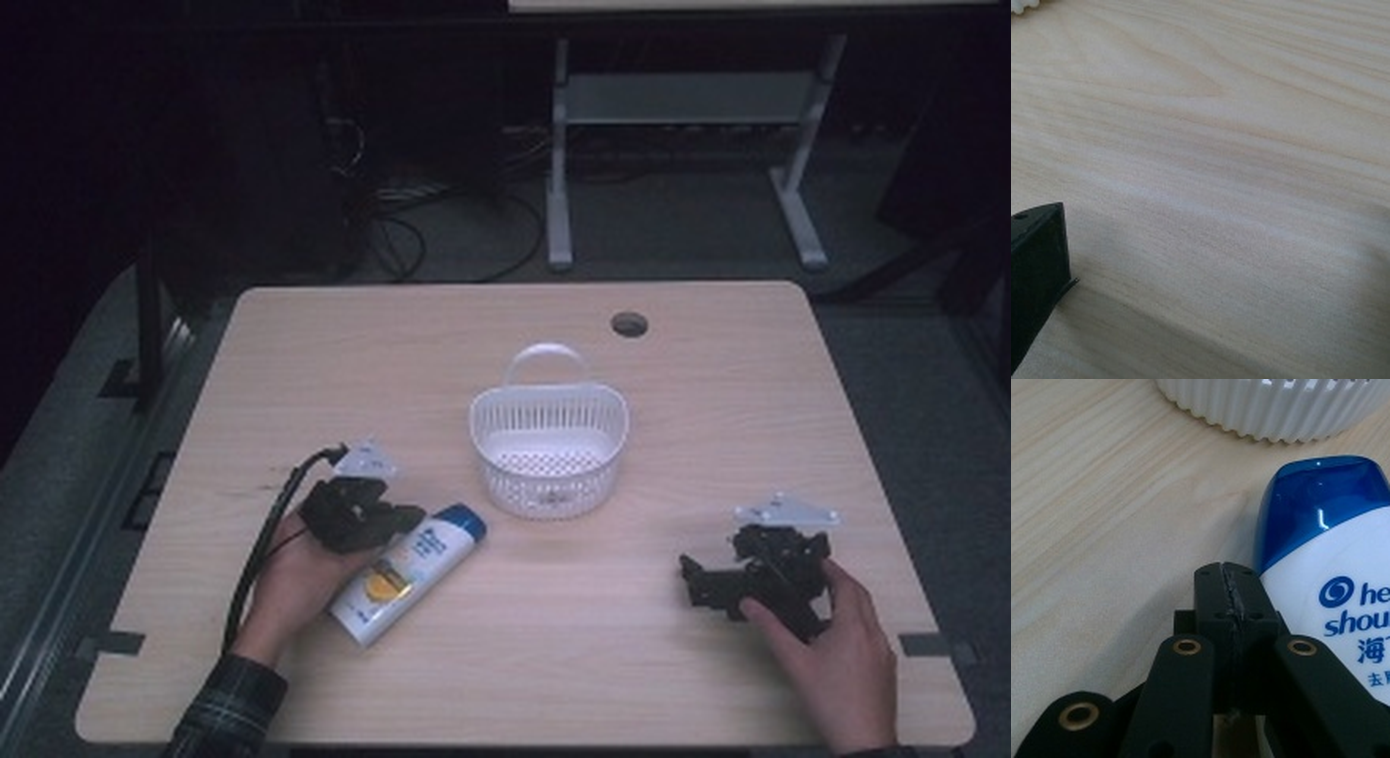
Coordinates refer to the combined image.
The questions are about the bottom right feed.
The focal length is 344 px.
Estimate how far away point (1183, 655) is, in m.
0.068
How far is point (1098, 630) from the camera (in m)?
0.116
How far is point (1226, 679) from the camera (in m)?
0.077
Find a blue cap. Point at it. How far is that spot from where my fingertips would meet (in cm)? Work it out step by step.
Where the fingertips would meet: at (1221, 591), depth: about 11.4 cm
Blue cap: at (1324, 498), depth: about 10.4 cm
Forward = object depth - fingertip depth = 10.4 - 11.4 = -1.0 cm
Right of the fingertips: about 3.1 cm
Down from the fingertips: about -2.9 cm
Distance = sqrt(forward^2 + right^2 + down^2) = sqrt((-1.0)^2 + 3.1^2 + (-2.9)^2) = 4.4 cm
